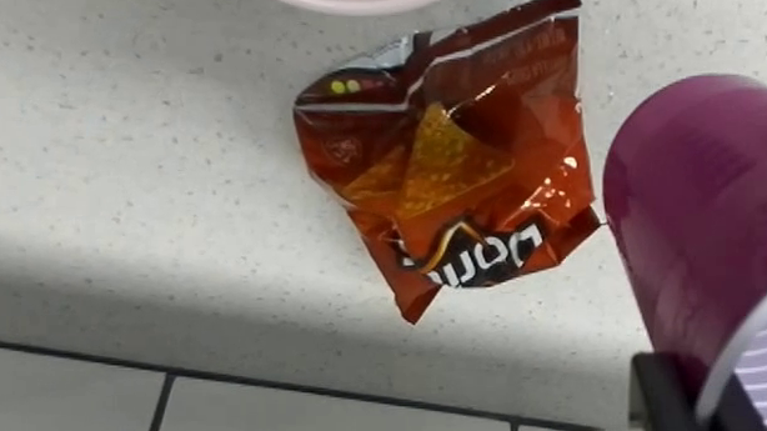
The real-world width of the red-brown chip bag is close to 9.7 cm.
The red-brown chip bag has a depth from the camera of 32.7 cm.
